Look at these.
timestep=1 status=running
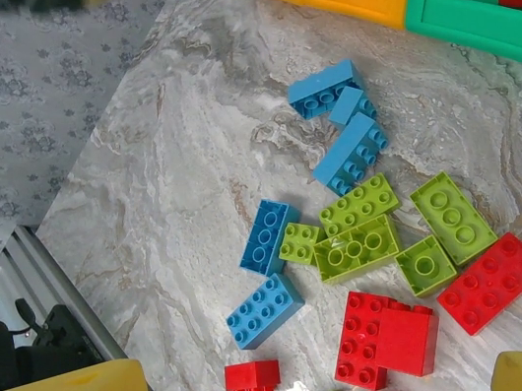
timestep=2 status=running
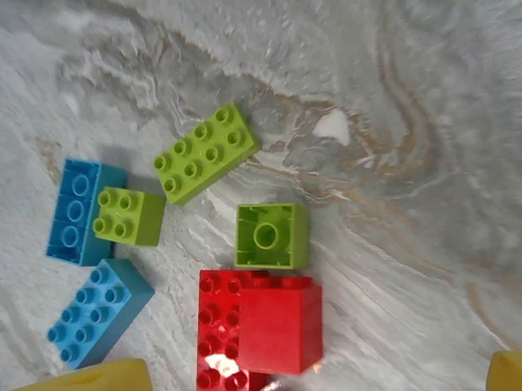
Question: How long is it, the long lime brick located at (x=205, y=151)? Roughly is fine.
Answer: 6 cm.

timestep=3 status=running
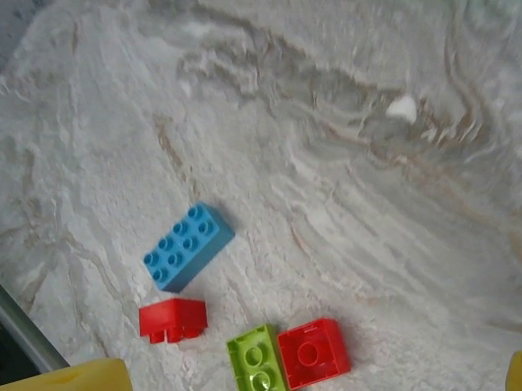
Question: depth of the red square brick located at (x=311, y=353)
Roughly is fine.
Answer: 22 cm.

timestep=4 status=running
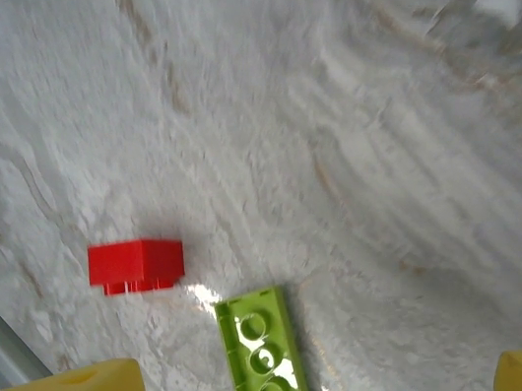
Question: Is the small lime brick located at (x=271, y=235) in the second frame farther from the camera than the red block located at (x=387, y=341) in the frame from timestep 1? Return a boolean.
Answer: False

